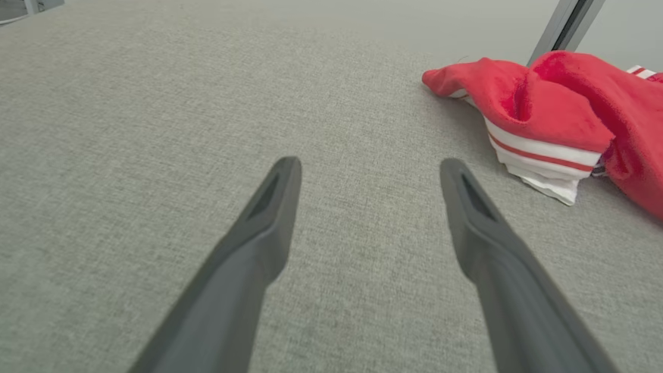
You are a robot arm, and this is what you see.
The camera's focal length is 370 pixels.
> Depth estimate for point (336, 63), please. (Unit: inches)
~12.4 inches.
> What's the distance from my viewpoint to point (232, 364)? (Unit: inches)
~2.7 inches.
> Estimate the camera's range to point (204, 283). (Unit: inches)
~2.8 inches.
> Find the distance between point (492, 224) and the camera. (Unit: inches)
~3.0 inches.
